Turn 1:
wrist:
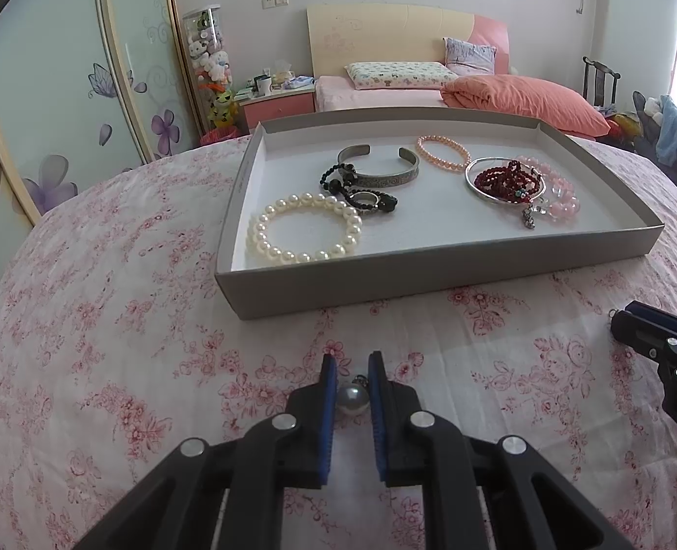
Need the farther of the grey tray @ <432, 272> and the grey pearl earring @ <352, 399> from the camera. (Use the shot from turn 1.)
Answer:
The grey tray
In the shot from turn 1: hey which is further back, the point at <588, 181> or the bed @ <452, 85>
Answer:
The bed @ <452, 85>
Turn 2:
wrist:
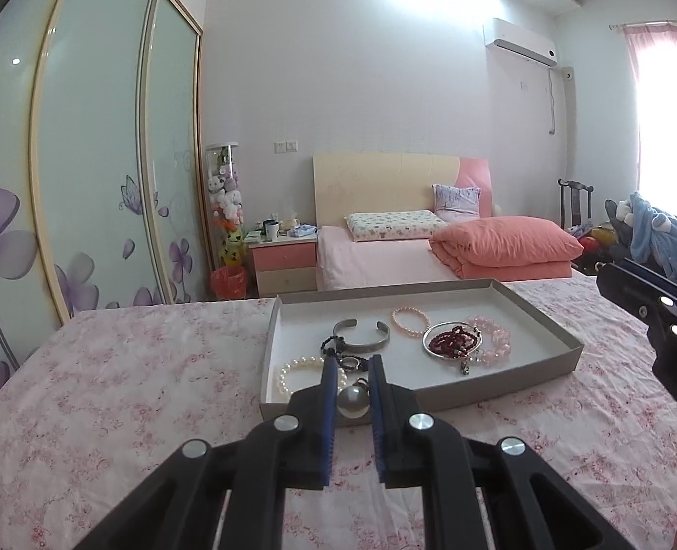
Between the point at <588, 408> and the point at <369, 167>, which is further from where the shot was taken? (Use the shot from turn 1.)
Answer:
The point at <369, 167>
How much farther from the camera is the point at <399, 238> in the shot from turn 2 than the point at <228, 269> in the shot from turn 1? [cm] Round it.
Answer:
174 centimetres
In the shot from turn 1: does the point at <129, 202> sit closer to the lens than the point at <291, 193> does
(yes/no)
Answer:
No
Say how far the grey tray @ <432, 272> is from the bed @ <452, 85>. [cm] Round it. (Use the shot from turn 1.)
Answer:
Roughly 146 centimetres
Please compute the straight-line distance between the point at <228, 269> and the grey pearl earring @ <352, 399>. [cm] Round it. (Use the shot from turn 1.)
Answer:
Roughly 8 centimetres
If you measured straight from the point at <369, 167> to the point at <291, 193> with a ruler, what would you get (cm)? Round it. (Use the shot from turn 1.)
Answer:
Roughly 7 centimetres
